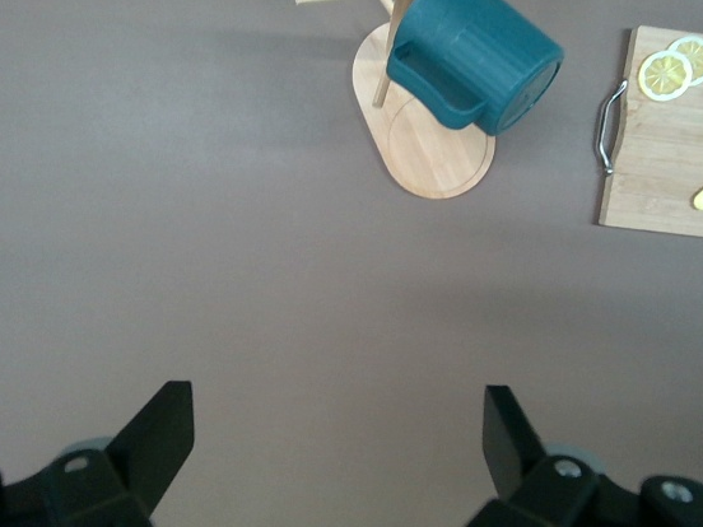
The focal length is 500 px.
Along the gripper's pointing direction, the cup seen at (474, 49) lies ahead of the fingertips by 17 cm.
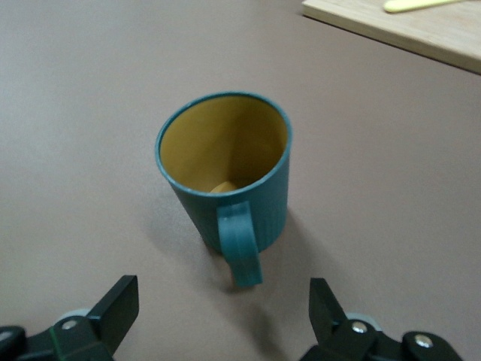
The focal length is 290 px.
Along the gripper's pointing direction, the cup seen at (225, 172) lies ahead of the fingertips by 10 cm.
